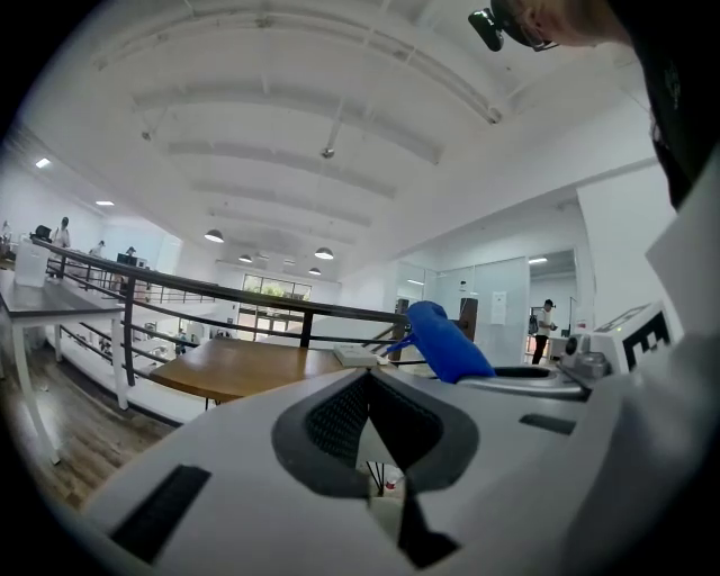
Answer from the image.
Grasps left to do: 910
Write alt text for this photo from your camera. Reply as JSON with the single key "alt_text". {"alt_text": "Fisheye view from a robot's camera on an upper floor, with a brown table, a blue object, a dark railing and a white arched ceiling."}
Order the spot near [444, 339] and point [249, 160] by distance to the camera: which is closest? Looks like the spot near [444, 339].
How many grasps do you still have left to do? I have 910 grasps left to do.
Which of these two is further from the camera: the small white box near [358, 353], the wooden table near [243, 366]? The farther one is the small white box.
the depth at point [300, 182]? In meters, please. Roughly is fine. I'd say 3.2 metres.
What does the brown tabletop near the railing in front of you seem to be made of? Wood
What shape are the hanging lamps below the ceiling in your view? Dome-shaped
